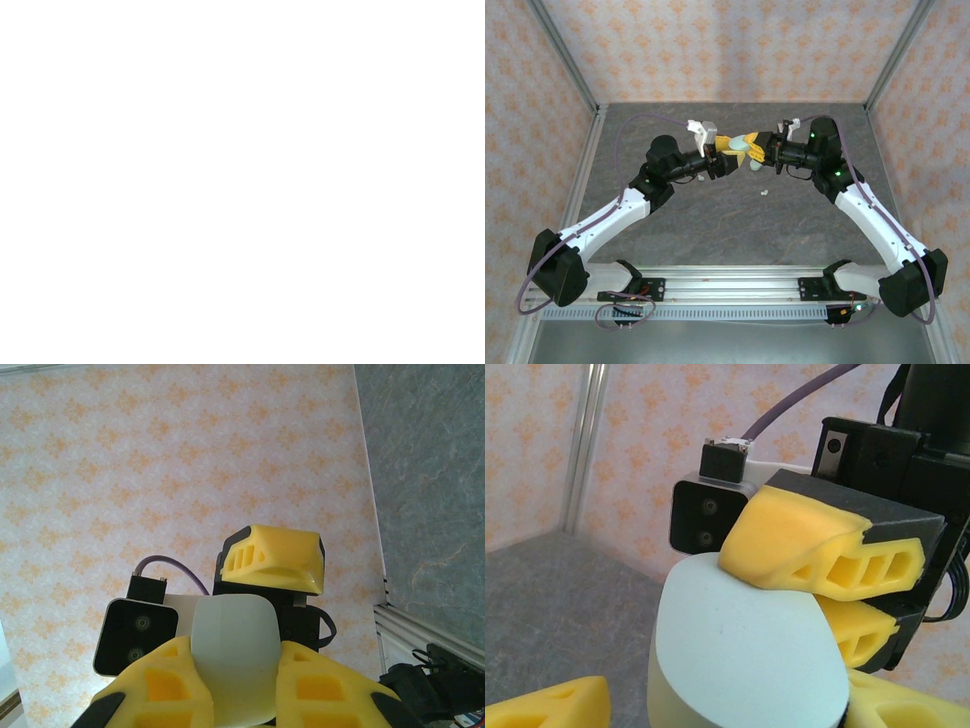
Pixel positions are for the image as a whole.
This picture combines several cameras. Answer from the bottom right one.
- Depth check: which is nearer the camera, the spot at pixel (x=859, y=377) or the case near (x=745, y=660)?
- the case near (x=745, y=660)
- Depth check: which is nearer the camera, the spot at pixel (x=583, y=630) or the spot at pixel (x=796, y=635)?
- the spot at pixel (x=796, y=635)
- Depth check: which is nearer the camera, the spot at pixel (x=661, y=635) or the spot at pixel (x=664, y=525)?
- the spot at pixel (x=661, y=635)
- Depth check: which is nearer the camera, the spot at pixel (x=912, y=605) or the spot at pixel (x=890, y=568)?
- the spot at pixel (x=890, y=568)
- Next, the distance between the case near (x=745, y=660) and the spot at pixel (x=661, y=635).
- approx. 1.7 cm
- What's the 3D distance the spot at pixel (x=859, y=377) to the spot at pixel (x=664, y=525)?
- approx. 45.0 cm
